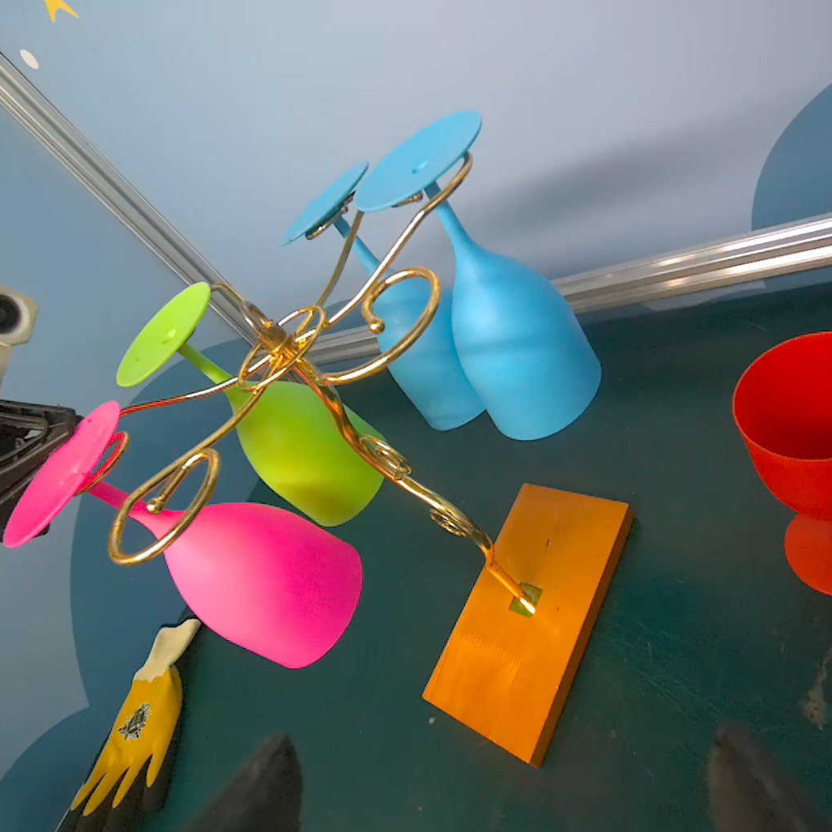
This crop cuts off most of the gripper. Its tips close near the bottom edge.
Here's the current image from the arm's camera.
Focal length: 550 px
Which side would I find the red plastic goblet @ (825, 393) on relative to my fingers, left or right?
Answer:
Right.
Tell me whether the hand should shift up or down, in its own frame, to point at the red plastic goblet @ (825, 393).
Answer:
Down.
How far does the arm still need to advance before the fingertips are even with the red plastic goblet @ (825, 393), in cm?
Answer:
Approximately 25.0 cm.
